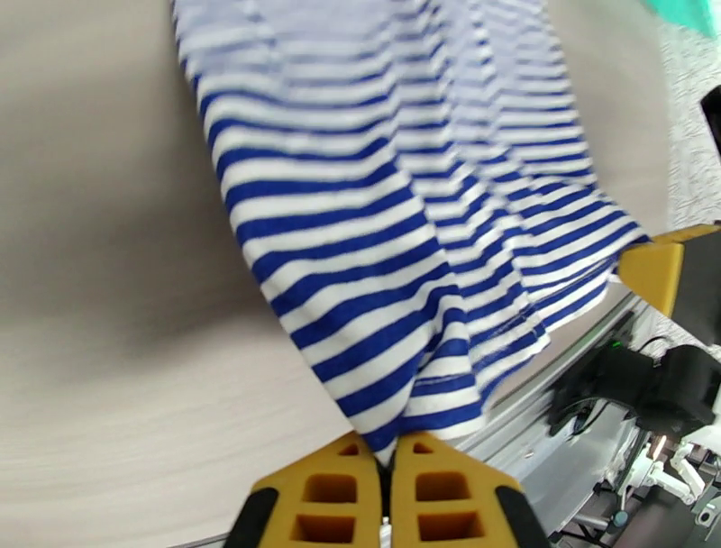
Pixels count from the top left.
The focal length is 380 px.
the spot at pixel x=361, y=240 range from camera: 11cm.
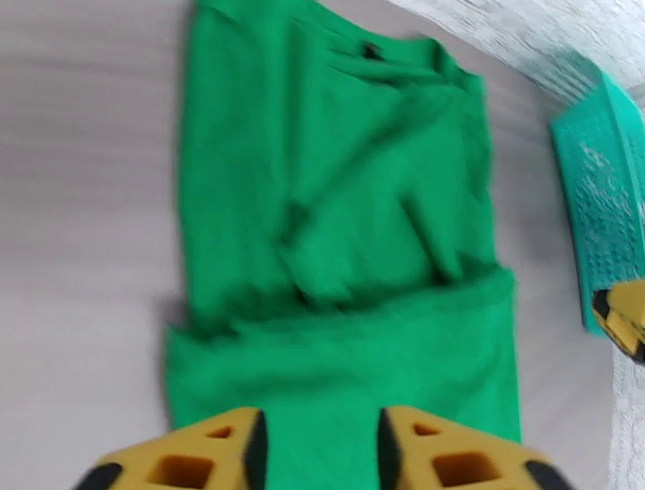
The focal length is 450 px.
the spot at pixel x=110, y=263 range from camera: 18cm.
